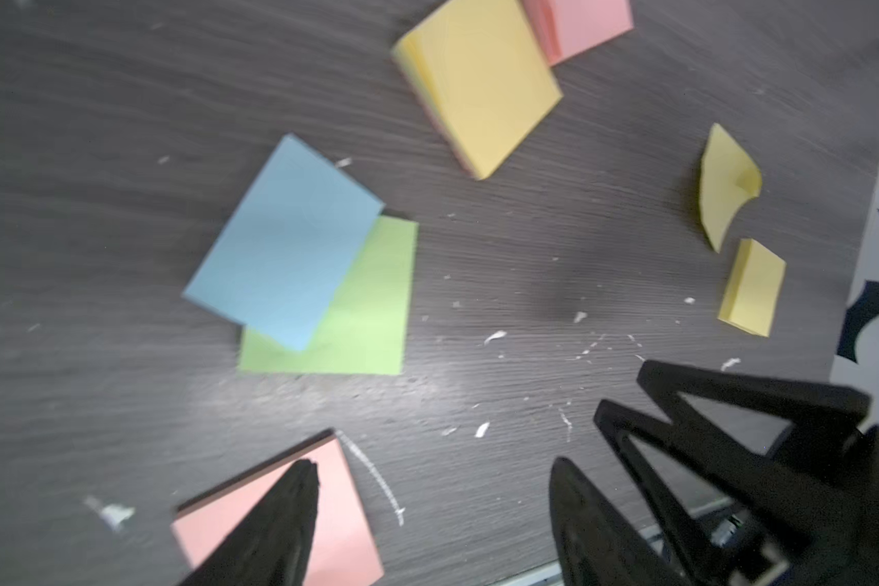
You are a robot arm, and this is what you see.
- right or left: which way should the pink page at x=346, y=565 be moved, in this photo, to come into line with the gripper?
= right
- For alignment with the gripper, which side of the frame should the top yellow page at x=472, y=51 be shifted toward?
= left
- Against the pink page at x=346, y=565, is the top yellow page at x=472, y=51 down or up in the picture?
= up
